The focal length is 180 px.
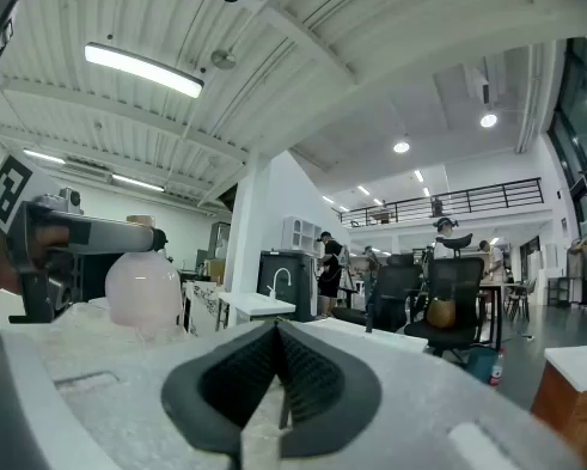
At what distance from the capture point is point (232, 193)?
383.2cm

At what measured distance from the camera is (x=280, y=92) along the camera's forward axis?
1.626 meters

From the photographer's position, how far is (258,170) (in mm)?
2334

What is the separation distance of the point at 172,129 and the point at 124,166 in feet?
6.361

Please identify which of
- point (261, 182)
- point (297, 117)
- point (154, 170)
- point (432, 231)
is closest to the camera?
point (297, 117)

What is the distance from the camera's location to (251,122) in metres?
2.080

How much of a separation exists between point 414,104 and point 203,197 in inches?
250.49

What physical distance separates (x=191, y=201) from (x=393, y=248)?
676.7 cm

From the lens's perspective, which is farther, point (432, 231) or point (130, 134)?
point (432, 231)

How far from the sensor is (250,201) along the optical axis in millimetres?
2229

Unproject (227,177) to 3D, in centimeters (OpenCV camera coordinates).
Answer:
(-119.6, -106.6, 309.5)

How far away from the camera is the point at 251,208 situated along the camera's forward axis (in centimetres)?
221.9

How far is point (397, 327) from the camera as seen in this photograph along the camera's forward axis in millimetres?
1330

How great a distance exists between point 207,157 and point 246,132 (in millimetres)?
1052

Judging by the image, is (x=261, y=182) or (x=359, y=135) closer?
(x=261, y=182)

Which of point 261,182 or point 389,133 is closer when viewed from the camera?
point 261,182

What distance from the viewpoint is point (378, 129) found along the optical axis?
5301 millimetres

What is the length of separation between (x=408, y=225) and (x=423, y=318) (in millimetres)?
5054

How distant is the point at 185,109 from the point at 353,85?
1.950m

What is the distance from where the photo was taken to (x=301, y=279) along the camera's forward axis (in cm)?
206.7

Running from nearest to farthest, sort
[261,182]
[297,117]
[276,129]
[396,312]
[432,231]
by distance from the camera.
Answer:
[396,312] < [297,117] < [276,129] < [261,182] < [432,231]

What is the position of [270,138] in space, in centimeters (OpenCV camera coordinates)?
(-27.4, -125.5, 215.8)

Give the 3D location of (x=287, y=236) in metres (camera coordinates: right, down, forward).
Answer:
(-0.118, 0.024, 3.648)
